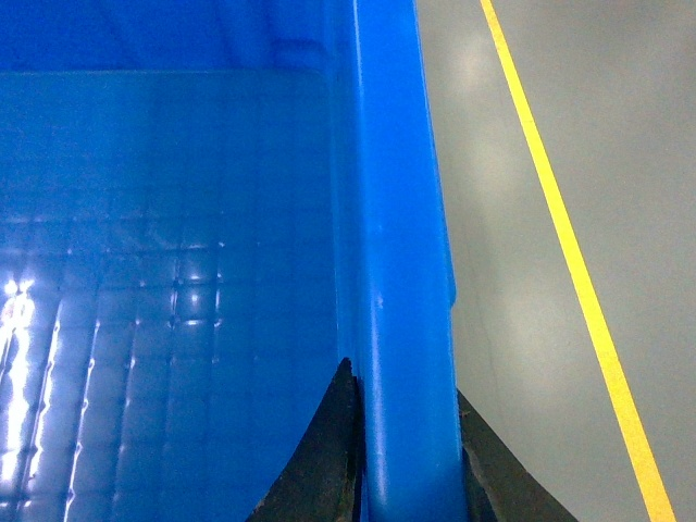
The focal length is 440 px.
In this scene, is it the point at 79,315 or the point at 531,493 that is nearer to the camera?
the point at 531,493

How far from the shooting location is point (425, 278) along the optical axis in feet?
0.253

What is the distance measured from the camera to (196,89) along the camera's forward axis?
0.274 meters

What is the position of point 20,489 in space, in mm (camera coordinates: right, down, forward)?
(-160, 105, 207)

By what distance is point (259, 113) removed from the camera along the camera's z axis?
0.273 meters

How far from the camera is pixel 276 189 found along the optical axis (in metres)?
0.258

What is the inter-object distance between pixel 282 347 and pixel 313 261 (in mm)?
51

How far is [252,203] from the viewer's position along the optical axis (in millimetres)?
255

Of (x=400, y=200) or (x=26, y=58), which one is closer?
(x=400, y=200)

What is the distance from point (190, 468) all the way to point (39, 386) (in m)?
0.088

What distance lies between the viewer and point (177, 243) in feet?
0.814

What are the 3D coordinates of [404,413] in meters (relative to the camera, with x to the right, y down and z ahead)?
(0.008, 0.024, 0.072)

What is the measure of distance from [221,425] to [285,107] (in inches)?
7.52

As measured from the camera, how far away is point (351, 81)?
0.089 metres

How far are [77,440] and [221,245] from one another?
121 millimetres

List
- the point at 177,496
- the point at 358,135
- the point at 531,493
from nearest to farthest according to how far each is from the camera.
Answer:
the point at 531,493 < the point at 358,135 < the point at 177,496

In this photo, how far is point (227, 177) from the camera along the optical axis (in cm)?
26.0

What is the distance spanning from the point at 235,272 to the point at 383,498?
0.191 meters

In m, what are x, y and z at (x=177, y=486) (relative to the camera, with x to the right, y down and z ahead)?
(-0.087, 0.106, 0.211)

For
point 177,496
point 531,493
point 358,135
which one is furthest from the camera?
point 177,496

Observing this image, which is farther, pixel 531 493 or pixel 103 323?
pixel 103 323

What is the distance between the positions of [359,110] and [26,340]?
0.769 ft

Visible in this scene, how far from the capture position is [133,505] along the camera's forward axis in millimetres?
206
